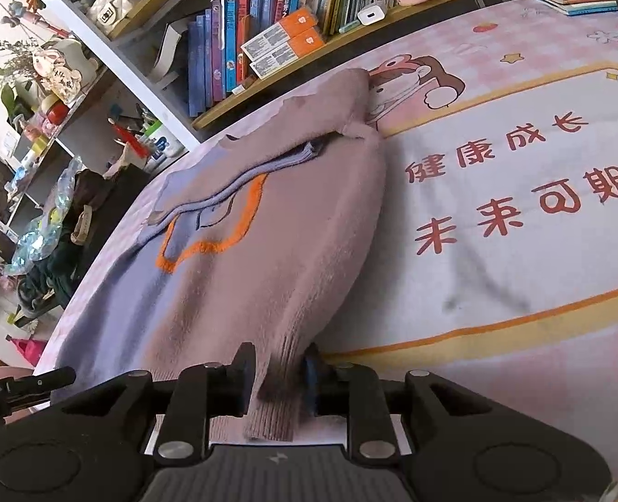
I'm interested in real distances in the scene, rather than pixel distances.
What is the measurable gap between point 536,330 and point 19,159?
1703 millimetres

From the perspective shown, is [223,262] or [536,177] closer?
[536,177]

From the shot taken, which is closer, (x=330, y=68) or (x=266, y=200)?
(x=266, y=200)

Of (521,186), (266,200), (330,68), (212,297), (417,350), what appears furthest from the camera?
(330,68)

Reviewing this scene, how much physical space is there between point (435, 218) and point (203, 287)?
0.152m

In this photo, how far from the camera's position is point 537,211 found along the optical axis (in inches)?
5.78

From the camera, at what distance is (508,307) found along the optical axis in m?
0.127

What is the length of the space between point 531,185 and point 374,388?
0.492 ft

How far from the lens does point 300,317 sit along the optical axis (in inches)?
5.22

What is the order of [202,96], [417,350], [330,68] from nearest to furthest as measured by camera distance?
[417,350]
[330,68]
[202,96]

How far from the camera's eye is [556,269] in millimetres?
123

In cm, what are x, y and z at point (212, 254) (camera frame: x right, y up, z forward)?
(-6.9, -0.2, 24.1)

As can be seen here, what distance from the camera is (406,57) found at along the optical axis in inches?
15.30

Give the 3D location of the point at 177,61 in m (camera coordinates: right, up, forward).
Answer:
(-0.272, 0.415, 0.620)

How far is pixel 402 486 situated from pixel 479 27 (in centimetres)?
50.2

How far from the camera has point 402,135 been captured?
263 millimetres

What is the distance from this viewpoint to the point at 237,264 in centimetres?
21.5

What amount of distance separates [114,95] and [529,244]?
1.180 m

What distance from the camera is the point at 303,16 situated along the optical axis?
49.8 centimetres

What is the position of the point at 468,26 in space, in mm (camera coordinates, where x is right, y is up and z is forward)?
(229, 312, 364)

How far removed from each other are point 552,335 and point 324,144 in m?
0.206

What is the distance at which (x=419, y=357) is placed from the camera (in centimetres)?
13.7

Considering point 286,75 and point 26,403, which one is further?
point 286,75
